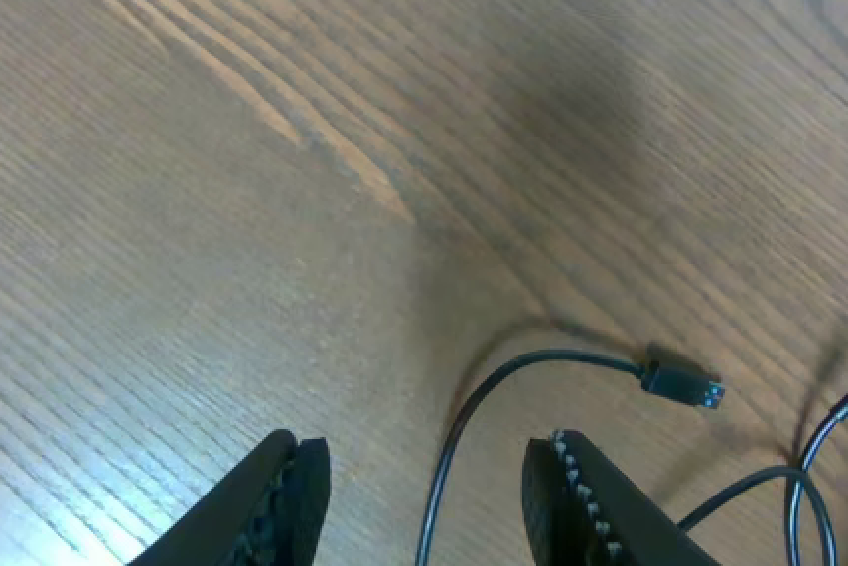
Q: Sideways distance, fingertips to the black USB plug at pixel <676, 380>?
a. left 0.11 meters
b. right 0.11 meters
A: b.
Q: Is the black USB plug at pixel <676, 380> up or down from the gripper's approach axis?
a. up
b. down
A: b.
